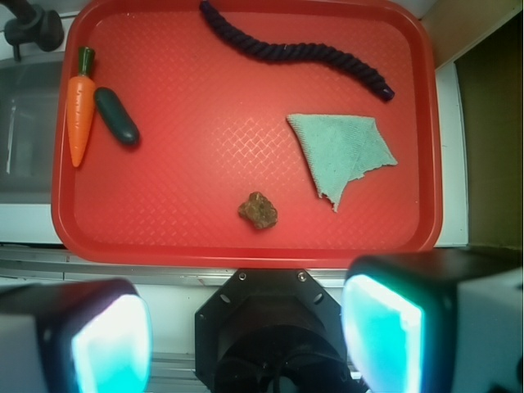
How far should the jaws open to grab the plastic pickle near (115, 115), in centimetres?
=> 2.4 centimetres
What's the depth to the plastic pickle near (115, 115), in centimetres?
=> 26.5 centimetres
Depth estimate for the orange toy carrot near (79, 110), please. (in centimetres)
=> 26.5 centimetres
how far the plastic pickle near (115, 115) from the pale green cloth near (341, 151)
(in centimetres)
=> 23.3 centimetres
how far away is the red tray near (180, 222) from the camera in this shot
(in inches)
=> 11.0 inches
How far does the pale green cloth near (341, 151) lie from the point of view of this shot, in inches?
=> 11.1 inches
